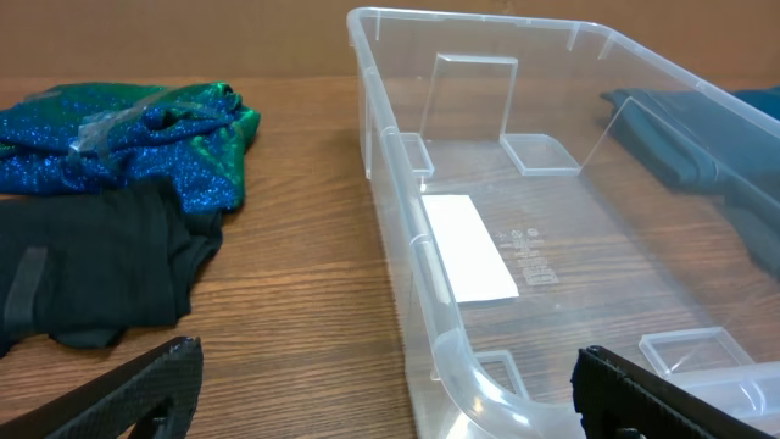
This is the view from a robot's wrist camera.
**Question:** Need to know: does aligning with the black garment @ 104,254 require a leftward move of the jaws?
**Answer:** Yes

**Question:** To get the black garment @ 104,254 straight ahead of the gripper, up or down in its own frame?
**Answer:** Down

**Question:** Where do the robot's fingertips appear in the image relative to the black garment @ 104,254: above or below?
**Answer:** Below

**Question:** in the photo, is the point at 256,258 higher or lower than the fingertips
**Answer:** Higher

